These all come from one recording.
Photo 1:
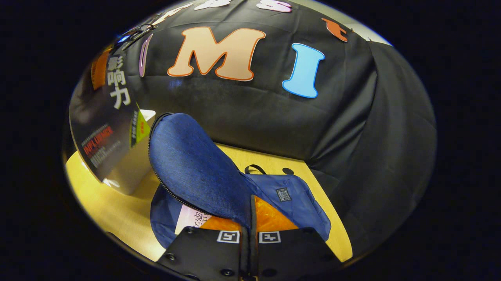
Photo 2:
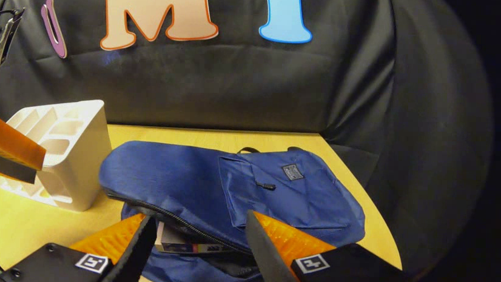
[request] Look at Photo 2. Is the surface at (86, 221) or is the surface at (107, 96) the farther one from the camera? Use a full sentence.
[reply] As for the surface at (86, 221) and the surface at (107, 96), the farther away is the surface at (107, 96).
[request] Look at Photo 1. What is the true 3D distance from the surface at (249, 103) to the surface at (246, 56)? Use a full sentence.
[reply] Going straight from the surface at (249, 103) to the surface at (246, 56) covers 23.6 centimetres.
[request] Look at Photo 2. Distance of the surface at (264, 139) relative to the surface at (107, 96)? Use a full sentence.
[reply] The distance separating the surface at (107, 96) and the surface at (264, 139) is roughly 58.7 centimetres.
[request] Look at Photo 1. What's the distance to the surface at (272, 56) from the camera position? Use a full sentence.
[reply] The z-distance from the camera to the surface at (272, 56) is 39.6 centimetres.
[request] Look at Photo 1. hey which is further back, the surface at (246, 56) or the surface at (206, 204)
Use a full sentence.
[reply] When the surface at (246, 56) and the surface at (206, 204) are compared by camera distance, the farther is the surface at (246, 56).
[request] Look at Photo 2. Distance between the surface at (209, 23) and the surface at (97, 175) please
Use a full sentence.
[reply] A straight line from the surface at (209, 23) to the surface at (97, 175) would be 55.0 centimetres long.
